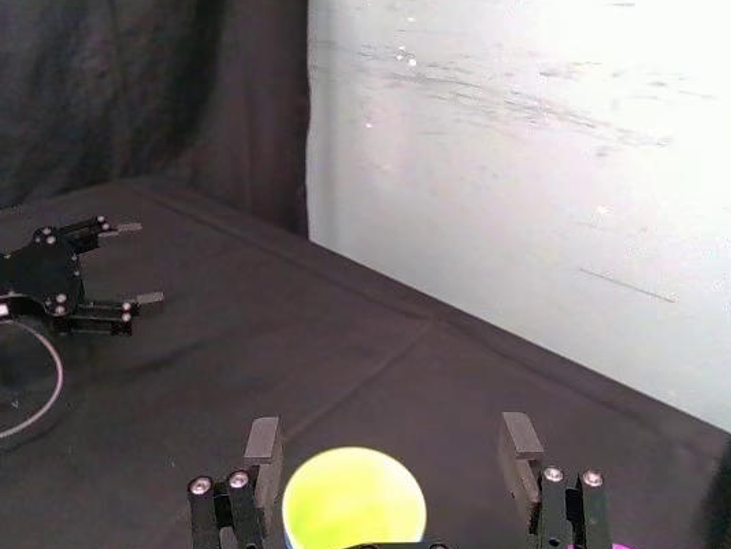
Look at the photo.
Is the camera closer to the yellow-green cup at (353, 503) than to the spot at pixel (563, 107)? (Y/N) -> Y
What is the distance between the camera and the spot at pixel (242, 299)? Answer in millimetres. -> Around 557 mm.
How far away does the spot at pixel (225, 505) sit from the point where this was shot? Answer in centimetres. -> I'd estimate 15.1 cm.
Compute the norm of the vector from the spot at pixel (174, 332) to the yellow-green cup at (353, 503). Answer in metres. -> I'd say 0.296 m.
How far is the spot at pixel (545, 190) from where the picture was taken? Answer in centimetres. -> 71.9 cm.
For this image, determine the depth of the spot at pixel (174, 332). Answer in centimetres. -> It's about 50.4 cm away.
